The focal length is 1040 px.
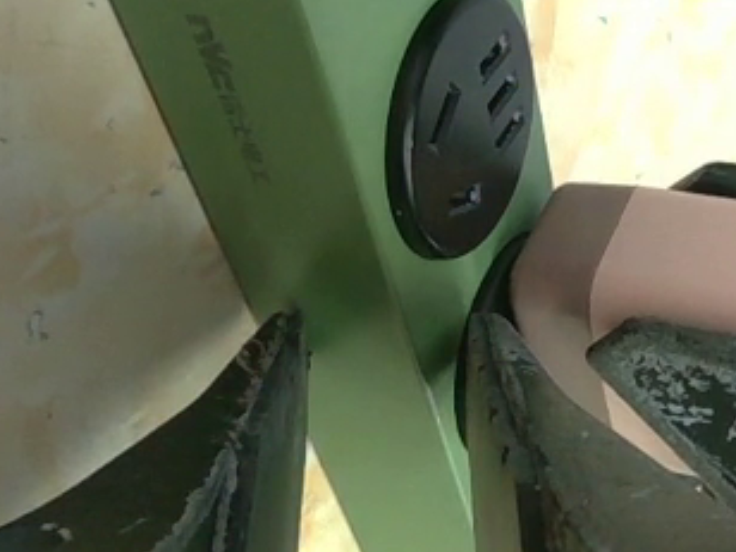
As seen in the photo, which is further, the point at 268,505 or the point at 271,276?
the point at 271,276

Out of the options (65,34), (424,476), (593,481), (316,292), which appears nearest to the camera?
(593,481)

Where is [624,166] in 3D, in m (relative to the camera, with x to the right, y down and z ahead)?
(0.071, -0.031, 0.283)

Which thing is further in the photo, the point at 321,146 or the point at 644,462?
the point at 321,146

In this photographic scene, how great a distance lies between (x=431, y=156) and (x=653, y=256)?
1.52 inches

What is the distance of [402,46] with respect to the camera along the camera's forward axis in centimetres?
12.1

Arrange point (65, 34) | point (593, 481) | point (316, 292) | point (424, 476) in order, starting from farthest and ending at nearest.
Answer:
point (424, 476)
point (316, 292)
point (65, 34)
point (593, 481)

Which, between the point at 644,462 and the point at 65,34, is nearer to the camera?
the point at 644,462

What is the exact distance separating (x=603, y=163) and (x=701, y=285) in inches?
5.23

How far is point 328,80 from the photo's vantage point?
11.2 centimetres

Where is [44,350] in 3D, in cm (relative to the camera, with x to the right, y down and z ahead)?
(-3.8, 0.9, 12.4)

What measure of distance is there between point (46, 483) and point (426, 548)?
0.077 meters

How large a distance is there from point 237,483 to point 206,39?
0.052m

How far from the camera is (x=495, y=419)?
11.3cm

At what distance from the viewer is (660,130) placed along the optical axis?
305mm

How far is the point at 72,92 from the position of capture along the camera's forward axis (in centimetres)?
11.8

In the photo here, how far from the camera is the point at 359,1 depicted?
0.112 metres

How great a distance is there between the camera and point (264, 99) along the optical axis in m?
0.119

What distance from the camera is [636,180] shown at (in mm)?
293

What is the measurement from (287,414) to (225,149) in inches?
1.33

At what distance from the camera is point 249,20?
0.110m

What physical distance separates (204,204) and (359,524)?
0.076 m

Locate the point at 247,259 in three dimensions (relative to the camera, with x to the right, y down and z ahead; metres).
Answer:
(-0.017, -0.003, 0.144)
